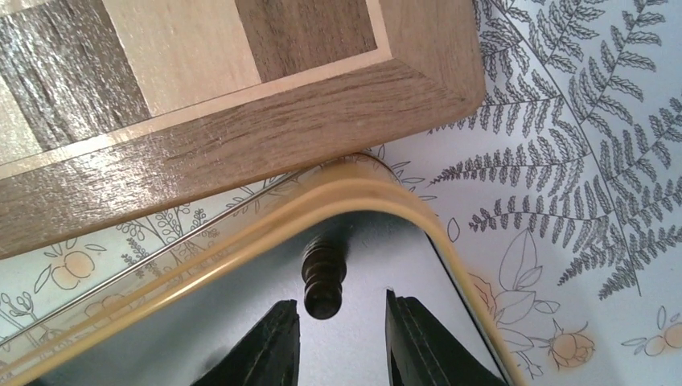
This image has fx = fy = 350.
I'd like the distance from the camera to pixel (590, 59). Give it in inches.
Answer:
4.4 in.
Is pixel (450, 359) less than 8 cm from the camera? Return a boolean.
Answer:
True
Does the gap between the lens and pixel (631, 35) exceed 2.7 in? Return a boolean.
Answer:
True
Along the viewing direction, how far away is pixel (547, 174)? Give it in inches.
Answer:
4.8 in.
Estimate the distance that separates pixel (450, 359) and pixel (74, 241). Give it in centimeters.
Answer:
13.0 cm.
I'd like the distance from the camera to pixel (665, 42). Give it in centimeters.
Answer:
11.2 cm.
